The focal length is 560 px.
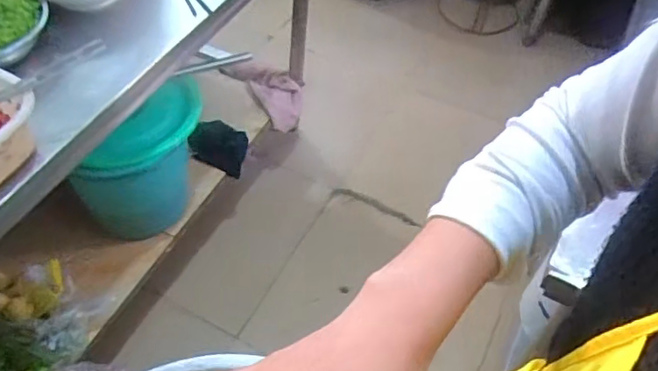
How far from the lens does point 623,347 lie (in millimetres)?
274

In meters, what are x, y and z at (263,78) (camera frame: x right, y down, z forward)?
(-0.220, -0.353, 1.854)

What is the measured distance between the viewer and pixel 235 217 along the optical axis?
1620 mm

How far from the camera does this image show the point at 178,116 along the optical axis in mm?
1269

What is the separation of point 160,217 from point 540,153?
115.8 centimetres

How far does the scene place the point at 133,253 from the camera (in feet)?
4.49

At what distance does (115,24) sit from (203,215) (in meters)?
0.63

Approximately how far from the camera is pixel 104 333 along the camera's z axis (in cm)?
130.9

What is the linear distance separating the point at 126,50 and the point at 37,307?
0.65 m

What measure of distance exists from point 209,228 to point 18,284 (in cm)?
50.6

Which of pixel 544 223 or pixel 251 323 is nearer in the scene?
pixel 544 223

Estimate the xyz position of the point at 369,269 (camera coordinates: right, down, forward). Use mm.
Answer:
(117, 250, 1677)

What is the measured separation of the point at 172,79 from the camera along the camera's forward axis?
1210mm

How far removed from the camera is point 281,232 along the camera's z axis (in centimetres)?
169.2

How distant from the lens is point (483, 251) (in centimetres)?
35.0

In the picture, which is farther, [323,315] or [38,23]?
[323,315]

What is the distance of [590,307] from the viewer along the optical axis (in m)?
0.32

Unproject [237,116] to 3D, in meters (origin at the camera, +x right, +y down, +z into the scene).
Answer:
(-0.272, -0.205, 1.658)

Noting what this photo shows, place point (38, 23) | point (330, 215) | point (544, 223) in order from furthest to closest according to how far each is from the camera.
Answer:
point (330, 215), point (38, 23), point (544, 223)

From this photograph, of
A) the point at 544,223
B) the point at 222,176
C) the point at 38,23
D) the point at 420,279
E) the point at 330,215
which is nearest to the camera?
the point at 420,279

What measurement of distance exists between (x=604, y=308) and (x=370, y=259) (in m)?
1.40

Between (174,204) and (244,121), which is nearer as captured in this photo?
(174,204)

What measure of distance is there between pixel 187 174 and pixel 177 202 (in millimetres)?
91
